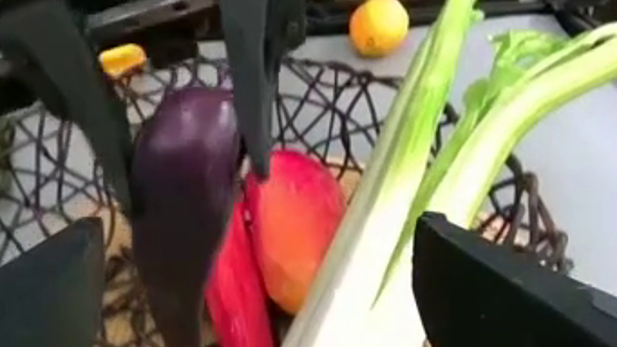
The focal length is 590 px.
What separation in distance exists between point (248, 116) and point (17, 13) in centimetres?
8.6

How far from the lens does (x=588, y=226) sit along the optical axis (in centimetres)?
43.7

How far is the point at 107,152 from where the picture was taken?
0.569ft

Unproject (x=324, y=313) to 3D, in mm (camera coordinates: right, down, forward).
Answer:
(6, 64, 276)

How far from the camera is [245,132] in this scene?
172mm

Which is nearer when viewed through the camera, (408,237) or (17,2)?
(17,2)

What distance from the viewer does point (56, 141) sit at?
36.2 cm

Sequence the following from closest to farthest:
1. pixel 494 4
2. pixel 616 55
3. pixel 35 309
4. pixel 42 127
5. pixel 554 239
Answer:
pixel 35 309 → pixel 554 239 → pixel 616 55 → pixel 42 127 → pixel 494 4

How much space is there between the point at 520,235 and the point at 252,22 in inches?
7.18

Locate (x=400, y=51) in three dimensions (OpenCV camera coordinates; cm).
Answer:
(9.5, -13.0, 63.7)

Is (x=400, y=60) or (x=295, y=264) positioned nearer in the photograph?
(x=295, y=264)

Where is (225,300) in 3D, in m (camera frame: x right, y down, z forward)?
(-0.044, 0.066, 0.306)

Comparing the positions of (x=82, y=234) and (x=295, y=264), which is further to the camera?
(x=295, y=264)

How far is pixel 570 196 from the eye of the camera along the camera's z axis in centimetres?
46.3

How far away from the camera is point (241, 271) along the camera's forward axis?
0.32m

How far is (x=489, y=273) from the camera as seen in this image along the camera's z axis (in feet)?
0.28

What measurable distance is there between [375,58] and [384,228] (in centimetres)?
36.9

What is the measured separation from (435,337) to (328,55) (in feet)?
1.80

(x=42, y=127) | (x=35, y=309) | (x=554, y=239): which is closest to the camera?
(x=35, y=309)

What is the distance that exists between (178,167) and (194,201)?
0.039ft

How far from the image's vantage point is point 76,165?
0.39 m

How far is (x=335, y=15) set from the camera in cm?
68.6
